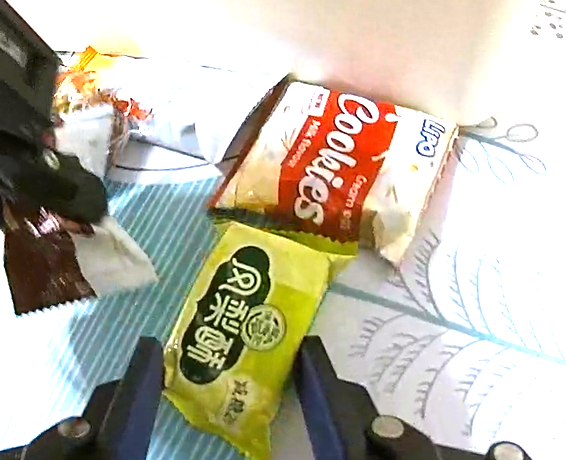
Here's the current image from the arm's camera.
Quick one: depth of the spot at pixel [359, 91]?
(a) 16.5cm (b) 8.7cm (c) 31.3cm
a
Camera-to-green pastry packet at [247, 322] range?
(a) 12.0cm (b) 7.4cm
a
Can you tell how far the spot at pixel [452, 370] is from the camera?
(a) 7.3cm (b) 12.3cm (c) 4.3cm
b
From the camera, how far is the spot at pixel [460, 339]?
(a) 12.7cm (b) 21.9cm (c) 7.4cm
a
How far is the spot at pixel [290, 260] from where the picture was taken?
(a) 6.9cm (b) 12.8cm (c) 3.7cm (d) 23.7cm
b
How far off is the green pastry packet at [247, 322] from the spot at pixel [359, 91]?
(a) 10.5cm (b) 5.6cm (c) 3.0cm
a
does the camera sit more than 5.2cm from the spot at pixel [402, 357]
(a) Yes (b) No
a
